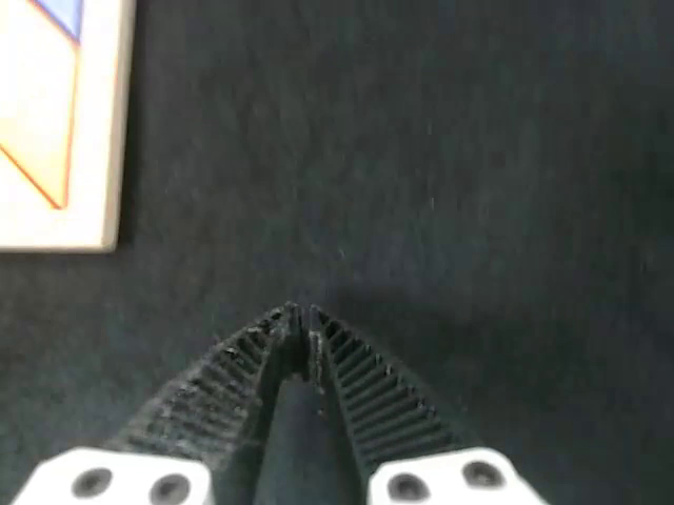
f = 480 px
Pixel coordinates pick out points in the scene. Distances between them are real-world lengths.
Going straight from the spot at pixel <91, 460> to the spot at pixel <537, 329> covers twelve centimetres.
Relative to the camera, the spot at pixel <559, 179> sits at a depth of fourteen centimetres.
Between the spot at pixel <370, 296> and the spot at pixel <91, 460>, the one lying at greater depth is the spot at pixel <370, 296>.
